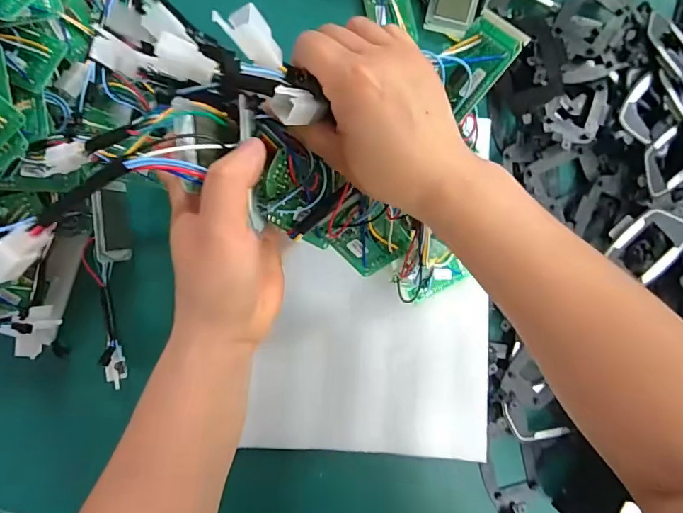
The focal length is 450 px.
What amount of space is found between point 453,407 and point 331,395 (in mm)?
124

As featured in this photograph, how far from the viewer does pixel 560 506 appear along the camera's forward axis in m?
0.510

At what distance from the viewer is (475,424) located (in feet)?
1.532

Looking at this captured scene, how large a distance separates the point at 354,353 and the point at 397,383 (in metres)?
0.053

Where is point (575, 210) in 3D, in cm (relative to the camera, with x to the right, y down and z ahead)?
(25.6, -5.1, 49.7)

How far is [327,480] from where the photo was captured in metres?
0.487

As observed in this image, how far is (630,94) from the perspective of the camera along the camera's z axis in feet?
1.593

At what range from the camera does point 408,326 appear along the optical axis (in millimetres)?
462

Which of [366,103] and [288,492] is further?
[288,492]

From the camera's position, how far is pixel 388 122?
0.226 m

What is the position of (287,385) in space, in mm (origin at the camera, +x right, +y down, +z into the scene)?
(-56, 131, 470)

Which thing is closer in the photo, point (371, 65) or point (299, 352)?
point (371, 65)

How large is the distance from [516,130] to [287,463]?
16.92 inches

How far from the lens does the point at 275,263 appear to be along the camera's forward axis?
275mm

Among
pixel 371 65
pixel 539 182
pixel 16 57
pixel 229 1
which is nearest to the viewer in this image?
pixel 371 65

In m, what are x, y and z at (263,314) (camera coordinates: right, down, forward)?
(-0.044, 0.032, 0.254)

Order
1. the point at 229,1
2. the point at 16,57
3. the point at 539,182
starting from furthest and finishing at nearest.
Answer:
the point at 539,182 > the point at 229,1 > the point at 16,57

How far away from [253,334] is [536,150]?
15.73 inches

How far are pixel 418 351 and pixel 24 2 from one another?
0.461 m

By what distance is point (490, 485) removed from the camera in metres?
0.517

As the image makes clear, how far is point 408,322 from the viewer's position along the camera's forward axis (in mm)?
461

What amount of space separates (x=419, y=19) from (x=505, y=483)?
0.518 metres
